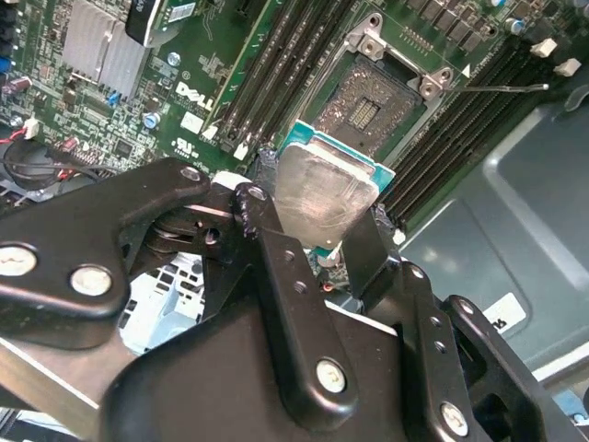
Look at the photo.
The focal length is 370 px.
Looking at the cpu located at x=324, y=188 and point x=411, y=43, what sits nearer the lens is the cpu located at x=324, y=188.
